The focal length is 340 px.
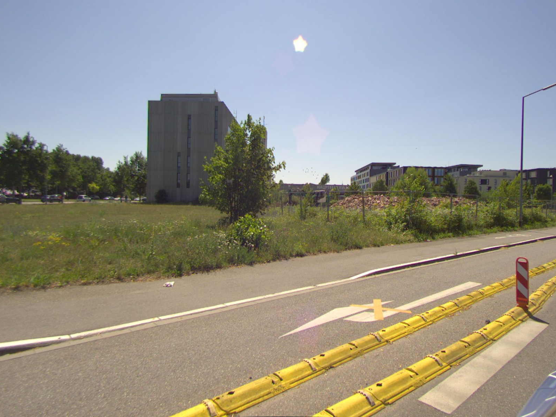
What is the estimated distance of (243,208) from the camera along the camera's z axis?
15804 millimetres

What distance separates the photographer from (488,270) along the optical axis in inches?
317

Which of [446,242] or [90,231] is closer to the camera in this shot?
[90,231]

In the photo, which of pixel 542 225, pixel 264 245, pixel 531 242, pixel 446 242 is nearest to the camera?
pixel 264 245

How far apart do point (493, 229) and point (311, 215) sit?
1078 centimetres

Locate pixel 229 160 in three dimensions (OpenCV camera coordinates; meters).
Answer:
(-2.19, -2.10, 15.61)

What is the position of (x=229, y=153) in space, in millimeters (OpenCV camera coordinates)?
(-2404, -2667, 17328)

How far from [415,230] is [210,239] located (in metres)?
8.77

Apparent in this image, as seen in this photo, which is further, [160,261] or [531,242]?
[531,242]

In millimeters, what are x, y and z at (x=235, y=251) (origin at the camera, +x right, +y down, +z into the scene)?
(-1043, 1012, 8573)

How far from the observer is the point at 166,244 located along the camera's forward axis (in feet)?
31.5

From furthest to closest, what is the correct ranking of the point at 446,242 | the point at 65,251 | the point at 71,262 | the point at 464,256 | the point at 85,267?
the point at 446,242, the point at 464,256, the point at 65,251, the point at 71,262, the point at 85,267

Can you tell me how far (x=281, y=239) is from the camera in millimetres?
10318

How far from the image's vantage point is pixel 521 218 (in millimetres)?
22319

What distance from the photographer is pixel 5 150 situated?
51.3 meters

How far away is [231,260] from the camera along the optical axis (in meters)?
8.05

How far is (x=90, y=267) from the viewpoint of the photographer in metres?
6.49

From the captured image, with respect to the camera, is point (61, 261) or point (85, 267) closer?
point (85, 267)

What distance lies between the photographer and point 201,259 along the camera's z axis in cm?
750

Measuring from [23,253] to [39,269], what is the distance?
64.9 inches

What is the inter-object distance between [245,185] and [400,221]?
7.15 metres

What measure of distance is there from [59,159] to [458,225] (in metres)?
65.2

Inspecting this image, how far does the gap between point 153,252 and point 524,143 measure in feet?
77.7
